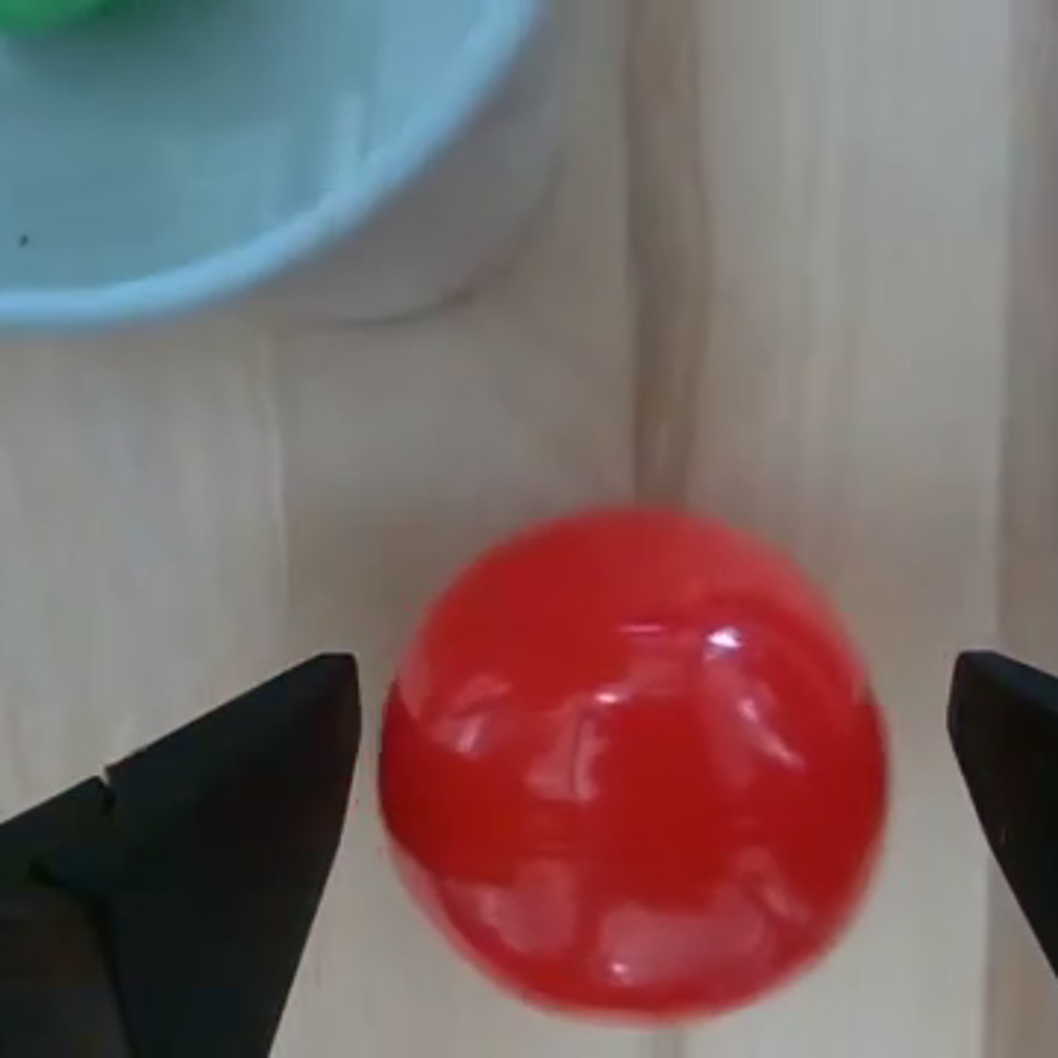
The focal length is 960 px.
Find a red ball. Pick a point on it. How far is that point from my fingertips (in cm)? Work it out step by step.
Where the fingertips would meet: pixel (666, 704), depth ≈ 11.0 cm
Red ball: pixel (636, 759), depth ≈ 8.9 cm
Forward = object depth - fingertip depth = 8.9 - 11.0 = -2.1 cm
Right of the fingertips ≈ -0.5 cm
Down from the fingertips ≈ 0.2 cm
Distance = √(forward² + right² + down²) = √((-2.1)² + (-0.5)² + 0.2²) = 2.2 cm
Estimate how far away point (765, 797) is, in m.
0.09
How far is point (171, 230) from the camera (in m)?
0.12
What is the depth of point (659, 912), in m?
0.09
